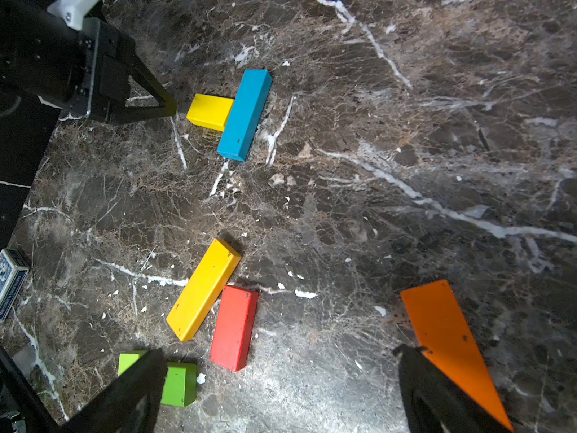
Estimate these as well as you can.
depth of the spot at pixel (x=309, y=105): 241 millimetres
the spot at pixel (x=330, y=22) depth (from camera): 253 millimetres
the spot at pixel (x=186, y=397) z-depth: 207 millimetres
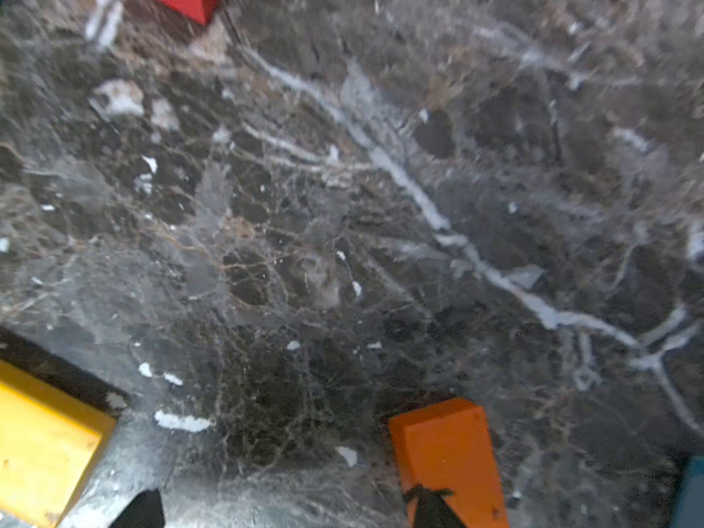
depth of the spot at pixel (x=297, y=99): 139 millimetres
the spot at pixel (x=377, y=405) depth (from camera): 139 millimetres
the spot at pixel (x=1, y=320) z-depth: 105 millimetres
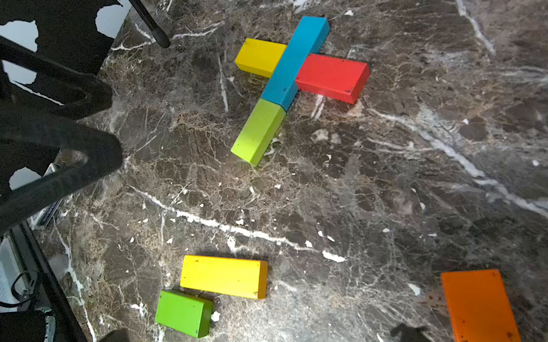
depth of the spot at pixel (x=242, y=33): 347 millimetres
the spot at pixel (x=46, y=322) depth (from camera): 329 millimetres
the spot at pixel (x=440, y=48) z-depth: 228 millimetres
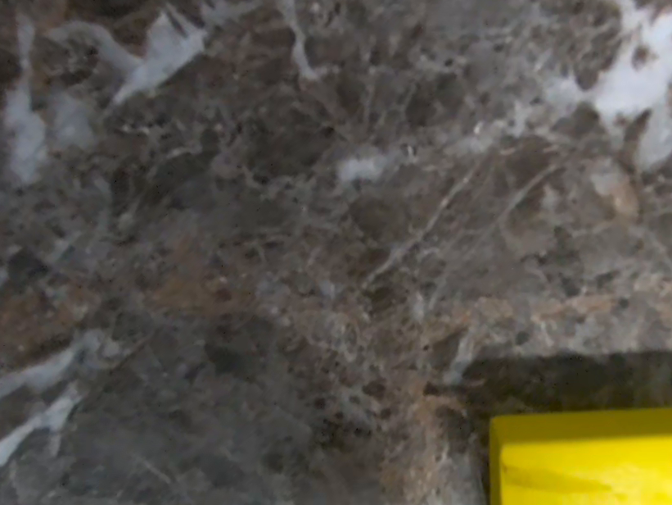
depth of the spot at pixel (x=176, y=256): 114 millimetres
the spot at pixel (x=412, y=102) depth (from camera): 106 millimetres
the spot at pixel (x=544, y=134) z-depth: 102 millimetres
